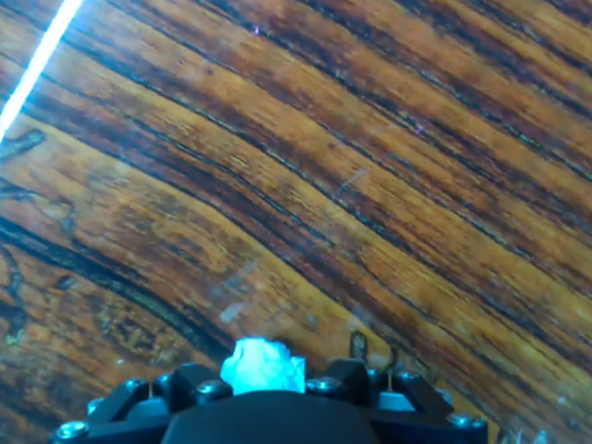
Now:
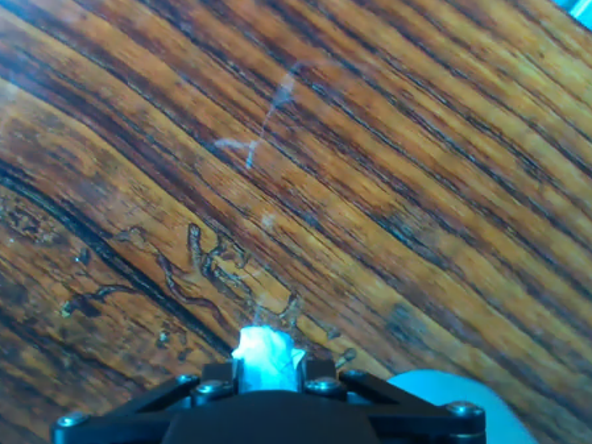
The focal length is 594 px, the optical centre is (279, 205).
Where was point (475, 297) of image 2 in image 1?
out of view
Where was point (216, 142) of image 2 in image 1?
[387, 221]
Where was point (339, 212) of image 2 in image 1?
[568, 310]
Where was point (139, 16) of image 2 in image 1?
[279, 65]
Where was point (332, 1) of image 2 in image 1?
[543, 21]
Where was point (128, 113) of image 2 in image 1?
[267, 189]
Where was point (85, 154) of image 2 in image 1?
[212, 245]
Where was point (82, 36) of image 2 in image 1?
[208, 96]
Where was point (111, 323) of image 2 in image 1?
out of view
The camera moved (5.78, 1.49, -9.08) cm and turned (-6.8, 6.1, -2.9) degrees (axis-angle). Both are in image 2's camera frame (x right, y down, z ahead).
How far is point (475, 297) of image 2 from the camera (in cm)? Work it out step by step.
Same point in image 1: out of view, so can't triangulate
Depth by eye ≈ 37.2 cm
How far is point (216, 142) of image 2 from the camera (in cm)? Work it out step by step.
Same point in image 1: (387, 221)
Lens distortion: small
With the camera's turn undone = (387, 221) rotated by (6.8, -6.1, 2.9) degrees = (324, 154)
Parallax in x = 324 − 216 = 108 px
Pixels from centre = 324 − 279 = 45 px
Depth = (focal length × move right − pixels from centre × move ahead) / parallax = (594 × 5.78 − 45 × (-9.08)) / 108 = (3433.32 − (-408.6)) / 108 = 3841.92 / 108 = 35.6 cm
